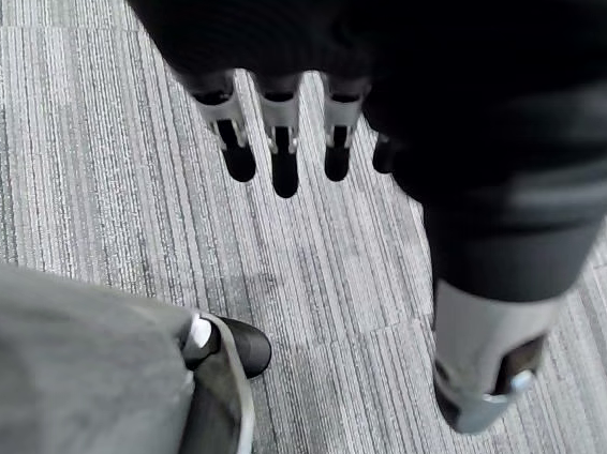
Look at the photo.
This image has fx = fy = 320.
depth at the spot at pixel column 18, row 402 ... 0.062 m
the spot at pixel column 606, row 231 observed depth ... 0.610 m
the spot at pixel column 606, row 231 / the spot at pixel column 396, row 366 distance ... 0.546 m
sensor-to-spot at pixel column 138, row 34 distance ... 0.444 m
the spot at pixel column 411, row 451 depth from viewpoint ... 0.384 m
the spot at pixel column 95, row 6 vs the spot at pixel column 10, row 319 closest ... the spot at pixel column 10, row 319
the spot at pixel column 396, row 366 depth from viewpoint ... 0.410 m
